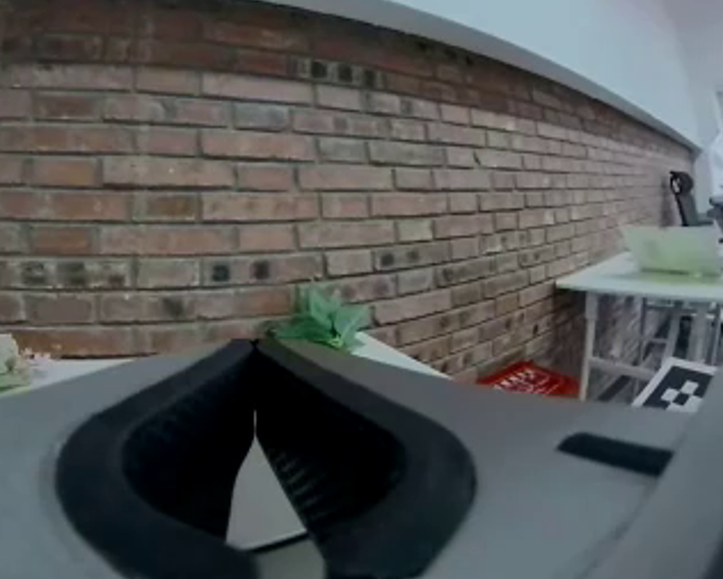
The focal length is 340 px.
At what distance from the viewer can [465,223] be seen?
0.936 metres

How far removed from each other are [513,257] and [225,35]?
100.1cm

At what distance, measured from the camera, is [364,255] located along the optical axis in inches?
29.98

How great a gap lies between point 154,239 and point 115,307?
137 mm

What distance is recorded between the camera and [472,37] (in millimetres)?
726

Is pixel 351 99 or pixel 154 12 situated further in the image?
pixel 351 99

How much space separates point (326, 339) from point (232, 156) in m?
0.365

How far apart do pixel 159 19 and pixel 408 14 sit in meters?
0.525

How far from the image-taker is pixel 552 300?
49.98 inches

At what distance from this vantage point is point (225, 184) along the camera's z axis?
56.1 cm

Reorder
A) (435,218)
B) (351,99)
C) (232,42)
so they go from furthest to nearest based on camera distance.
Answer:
(435,218)
(351,99)
(232,42)

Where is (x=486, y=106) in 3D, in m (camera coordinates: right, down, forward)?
(0.399, -0.508, 0.947)

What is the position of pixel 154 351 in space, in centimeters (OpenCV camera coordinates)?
(-34.6, 12.8, 54.7)

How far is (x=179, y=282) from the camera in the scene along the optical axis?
54.9cm

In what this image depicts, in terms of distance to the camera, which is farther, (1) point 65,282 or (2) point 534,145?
(2) point 534,145

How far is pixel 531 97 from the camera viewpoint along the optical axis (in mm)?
1094

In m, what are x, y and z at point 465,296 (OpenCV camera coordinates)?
(0.275, 0.024, 0.972)

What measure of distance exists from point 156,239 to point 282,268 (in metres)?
0.243

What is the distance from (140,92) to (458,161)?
78.8cm

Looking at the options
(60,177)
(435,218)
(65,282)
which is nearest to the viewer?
(60,177)

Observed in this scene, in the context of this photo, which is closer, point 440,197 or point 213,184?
point 213,184

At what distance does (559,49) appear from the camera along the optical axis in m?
0.929

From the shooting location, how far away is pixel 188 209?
53.2 cm
